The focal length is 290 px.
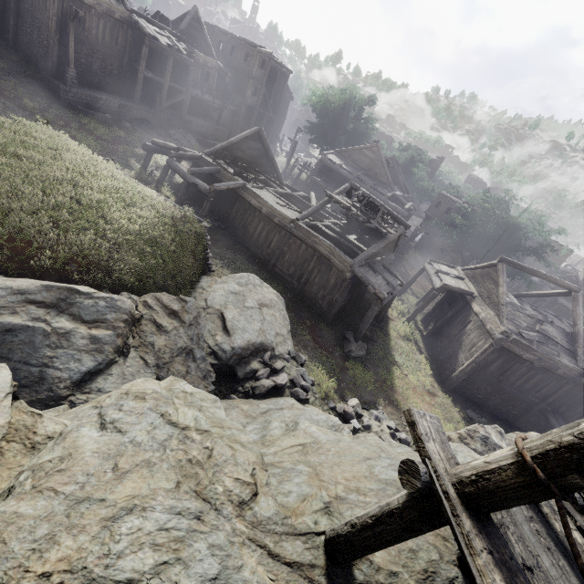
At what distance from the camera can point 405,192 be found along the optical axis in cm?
4034

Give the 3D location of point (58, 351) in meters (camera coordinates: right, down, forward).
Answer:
(-5.41, 1.39, 6.78)

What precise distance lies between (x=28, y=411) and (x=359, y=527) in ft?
17.4

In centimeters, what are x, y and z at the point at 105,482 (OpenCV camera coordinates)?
(-253, 258, 396)

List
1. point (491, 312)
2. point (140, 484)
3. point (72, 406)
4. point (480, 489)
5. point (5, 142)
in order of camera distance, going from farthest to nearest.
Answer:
1. point (491, 312)
2. point (5, 142)
3. point (72, 406)
4. point (140, 484)
5. point (480, 489)

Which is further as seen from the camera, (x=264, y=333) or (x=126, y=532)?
(x=264, y=333)

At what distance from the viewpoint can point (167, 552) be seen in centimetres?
365

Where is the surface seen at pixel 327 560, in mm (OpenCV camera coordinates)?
(515, 3940, 4281)

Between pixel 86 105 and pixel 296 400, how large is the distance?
26420mm

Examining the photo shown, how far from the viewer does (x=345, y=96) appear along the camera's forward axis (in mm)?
40906

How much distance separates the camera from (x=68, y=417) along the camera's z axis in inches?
206

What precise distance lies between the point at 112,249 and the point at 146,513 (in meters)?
7.76

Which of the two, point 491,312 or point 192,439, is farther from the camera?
point 491,312

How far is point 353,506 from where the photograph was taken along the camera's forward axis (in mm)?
5410

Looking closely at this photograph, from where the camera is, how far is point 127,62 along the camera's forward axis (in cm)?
2447

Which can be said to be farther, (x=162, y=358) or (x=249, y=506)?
(x=162, y=358)

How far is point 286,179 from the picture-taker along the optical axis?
35156 millimetres

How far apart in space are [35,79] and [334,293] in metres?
26.6

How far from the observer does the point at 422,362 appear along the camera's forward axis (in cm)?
1900

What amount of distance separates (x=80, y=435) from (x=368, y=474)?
540 cm

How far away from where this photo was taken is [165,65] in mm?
26922

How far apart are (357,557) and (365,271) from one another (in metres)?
14.0

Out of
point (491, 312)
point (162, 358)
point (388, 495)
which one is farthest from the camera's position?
point (491, 312)
